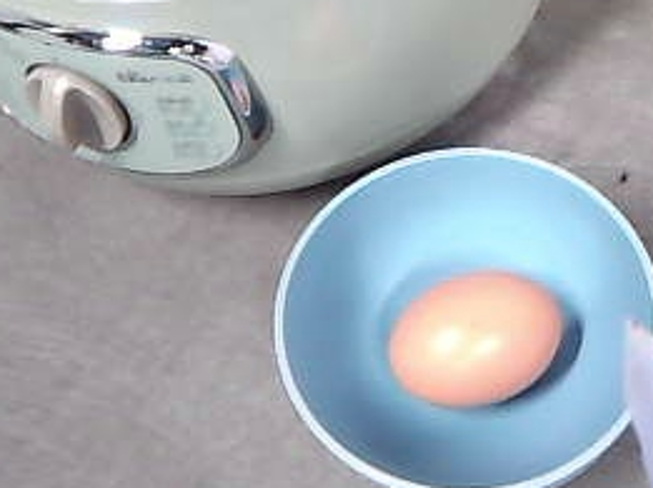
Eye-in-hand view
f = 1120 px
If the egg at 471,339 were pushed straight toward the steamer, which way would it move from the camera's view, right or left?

Left

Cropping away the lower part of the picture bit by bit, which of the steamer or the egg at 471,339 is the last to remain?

The steamer

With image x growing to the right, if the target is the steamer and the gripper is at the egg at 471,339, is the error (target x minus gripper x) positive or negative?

Negative

